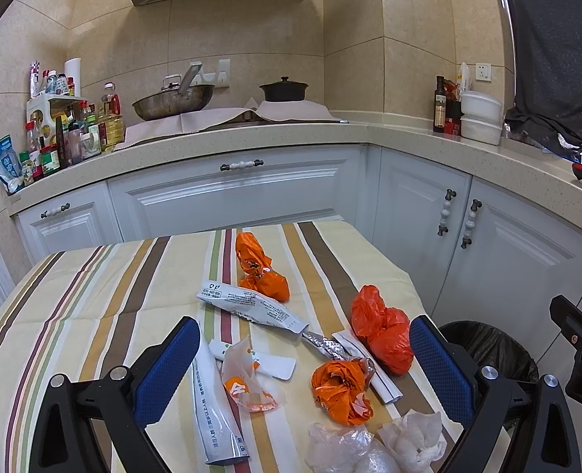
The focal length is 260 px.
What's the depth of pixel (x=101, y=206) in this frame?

Around 56.8 centimetres.

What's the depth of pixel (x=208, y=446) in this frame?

Around 12.9 centimetres.

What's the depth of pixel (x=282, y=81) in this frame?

Around 84.8 centimetres.

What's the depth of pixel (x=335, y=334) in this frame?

Around 24.2 centimetres.

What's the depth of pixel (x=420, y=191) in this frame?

Around 61.3 centimetres.

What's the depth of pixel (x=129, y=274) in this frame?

Around 35.6 centimetres.

